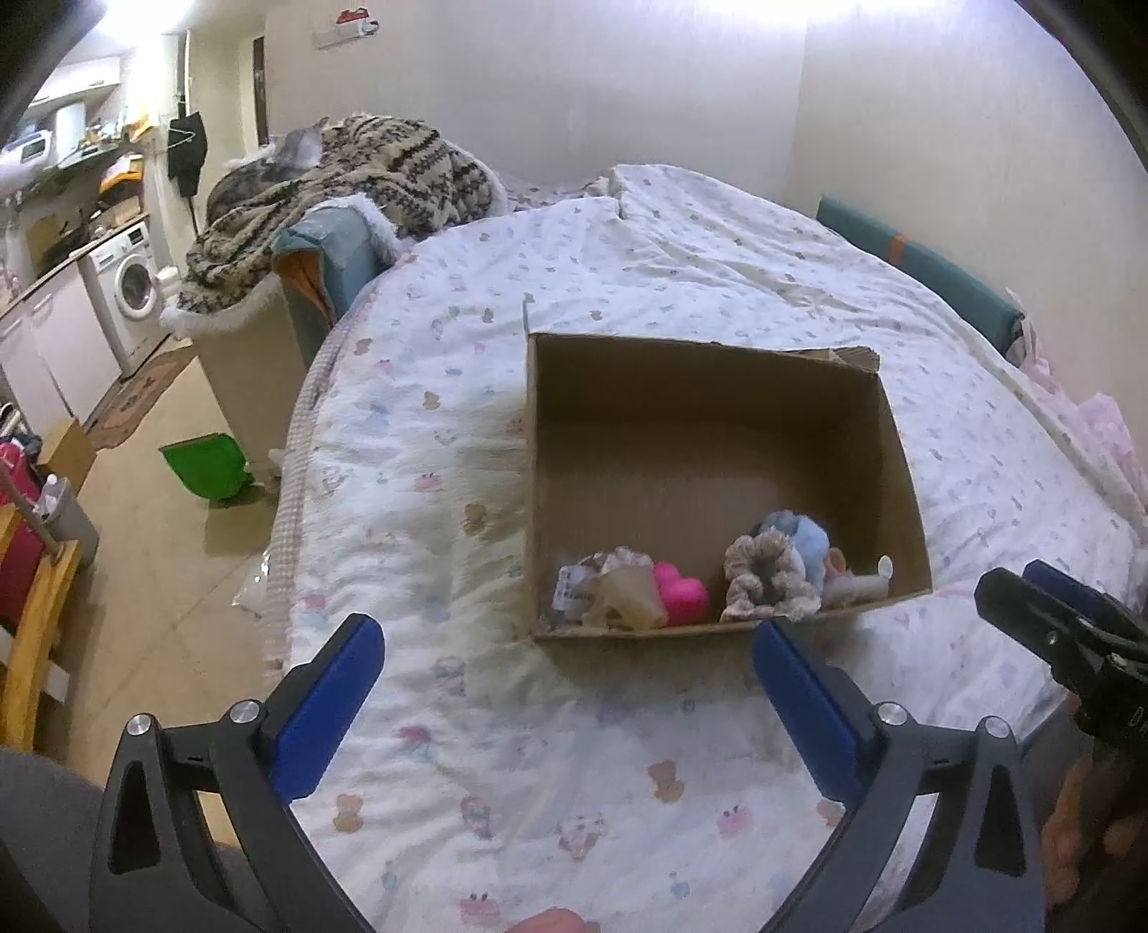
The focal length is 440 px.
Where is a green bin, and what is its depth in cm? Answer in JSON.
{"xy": [205, 467], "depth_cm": 82.3}
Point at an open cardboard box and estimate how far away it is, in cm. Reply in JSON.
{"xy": [711, 402], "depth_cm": 34.3}
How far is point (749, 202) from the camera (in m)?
1.061
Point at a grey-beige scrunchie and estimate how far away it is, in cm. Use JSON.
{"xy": [765, 575], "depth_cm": 26.5}
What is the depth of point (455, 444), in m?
0.399
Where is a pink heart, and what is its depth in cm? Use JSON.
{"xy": [682, 596], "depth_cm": 28.0}
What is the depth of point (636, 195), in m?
1.097
